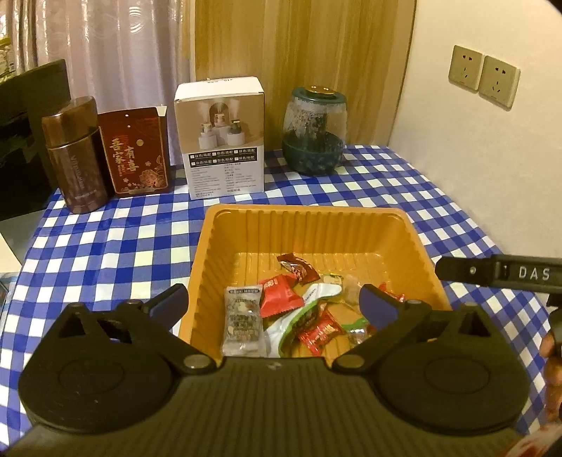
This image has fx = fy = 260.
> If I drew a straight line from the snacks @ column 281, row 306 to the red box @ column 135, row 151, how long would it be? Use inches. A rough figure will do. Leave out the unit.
14
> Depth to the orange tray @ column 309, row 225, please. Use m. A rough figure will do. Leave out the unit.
0.35
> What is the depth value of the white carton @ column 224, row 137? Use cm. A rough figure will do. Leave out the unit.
39
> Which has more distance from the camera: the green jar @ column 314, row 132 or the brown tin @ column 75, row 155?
green jar
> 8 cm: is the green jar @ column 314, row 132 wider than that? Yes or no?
yes
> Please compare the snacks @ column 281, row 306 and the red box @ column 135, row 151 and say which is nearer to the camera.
snacks
